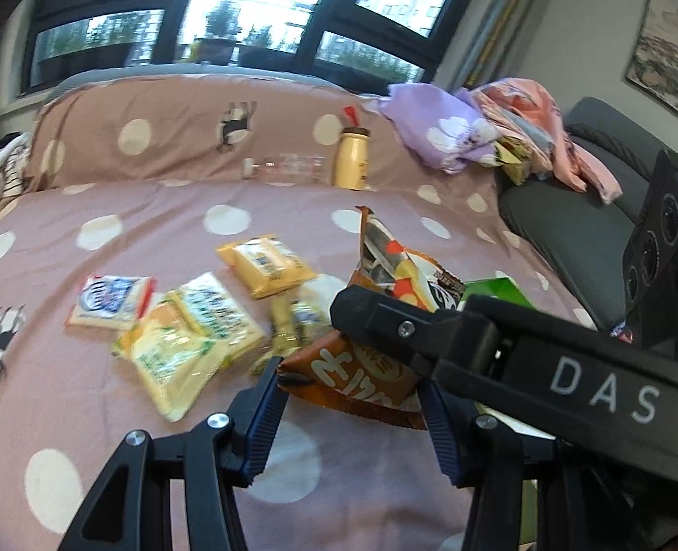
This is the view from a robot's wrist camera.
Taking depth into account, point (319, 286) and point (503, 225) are 706 millimeters apart.
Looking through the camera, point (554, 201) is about 720 millimeters away.
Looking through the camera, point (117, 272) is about 271 millimeters away.
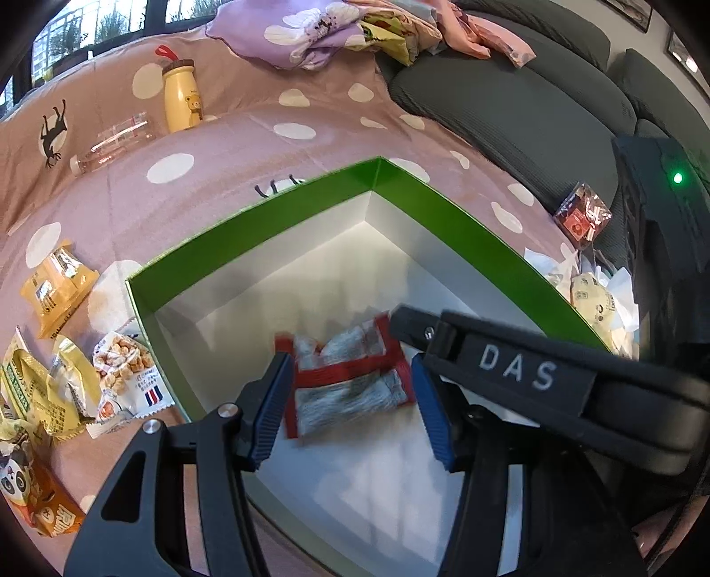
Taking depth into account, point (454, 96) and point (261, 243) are 656 millimeters apart.
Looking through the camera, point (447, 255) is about 210 millimeters away.
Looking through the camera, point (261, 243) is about 171 millimeters away.
